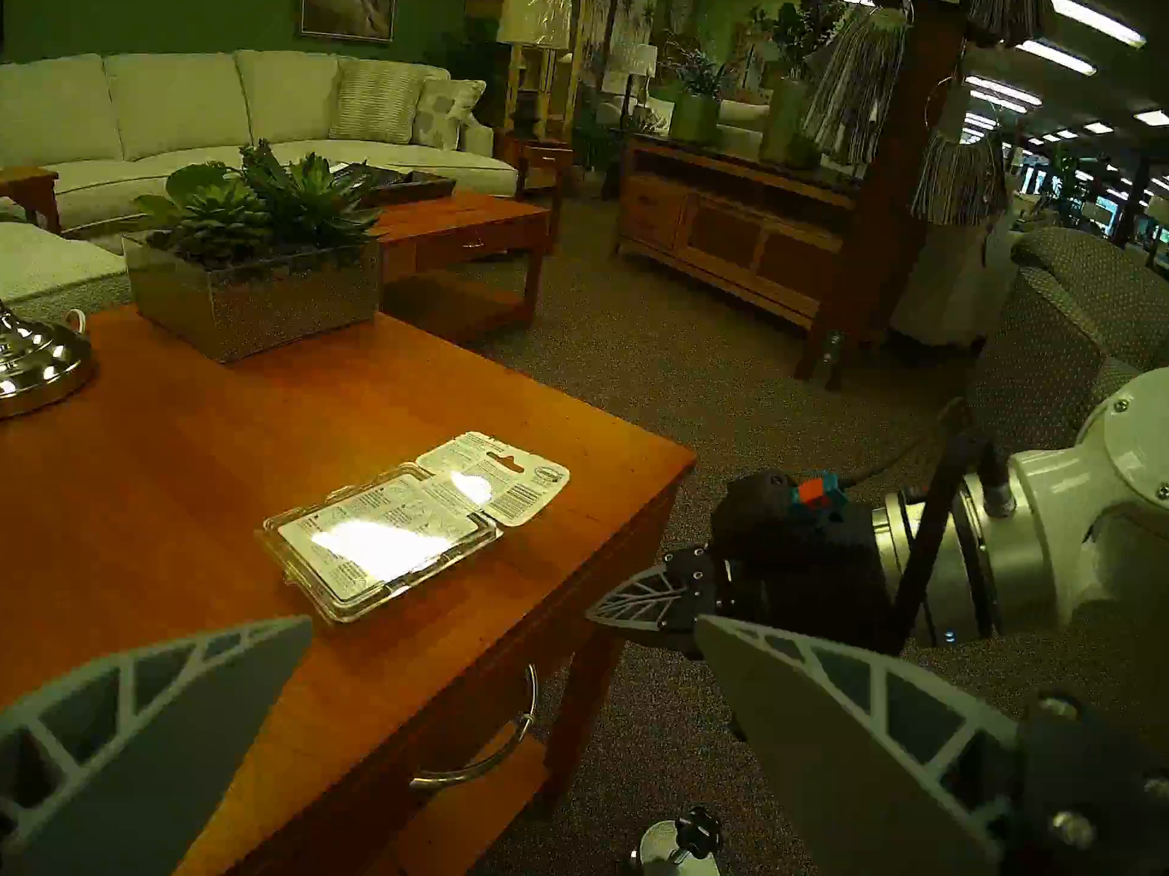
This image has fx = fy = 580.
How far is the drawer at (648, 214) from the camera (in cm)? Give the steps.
Actual size ≈ 32.6 cm
Endpoints: (642, 241), (657, 180)
Size in pixels = √((657 - 642)² + (241 - 180)²) = 63 px
Distance from the camera = focal length × actual size / size in pixels = 580 × 32.6 / 63 = 300.1 cm
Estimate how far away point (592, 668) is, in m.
0.633
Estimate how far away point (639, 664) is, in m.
1.052
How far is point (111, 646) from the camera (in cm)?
27.5
